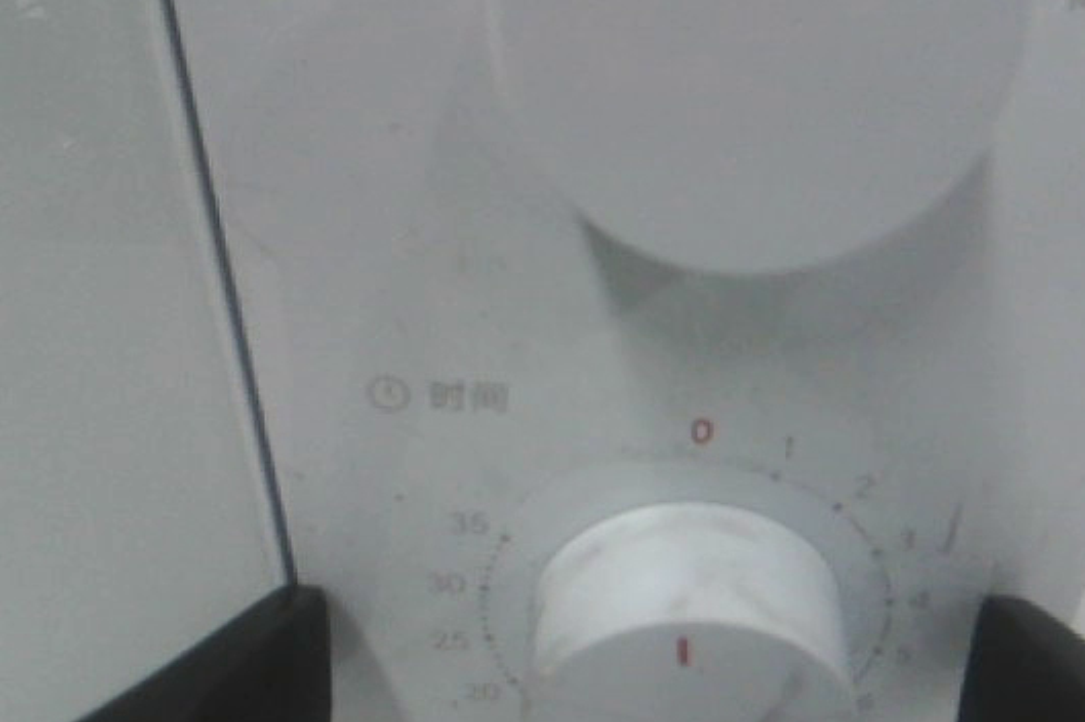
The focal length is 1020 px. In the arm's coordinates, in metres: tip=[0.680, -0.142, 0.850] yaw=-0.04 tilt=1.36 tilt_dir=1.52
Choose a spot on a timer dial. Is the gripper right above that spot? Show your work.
Timer dial: at (692, 667)
Spot straight below the gripper: (657, 666)
Offset right in the picture ~ 0.003 m
Offset up in the picture ~ -0.013 m
Picture right, in the arm's axes = (cos(yaw), sin(yaw)) = (cos(-0.04), sin(-0.04)) = (0.999, -0.040)
Picture up, in the arm's axes = (-sin(yaw), cos(yaw)) = (0.040, 0.999)
Move = offset right * picture right + offset up * picture up = 0.003 * (0.999, -0.040) + (-0.013) * (0.040, 0.999) = (0.002, -0.013) m
Goal = tip + move = (0.680, -0.142) + (0.002, -0.013) = (0.682, -0.155) m
Length of the move = sqrt(0.002**2 + (-0.013)**2) = 0.013 m
Lined up (within 0.02 m)? 0.013 < 0.02, so yes
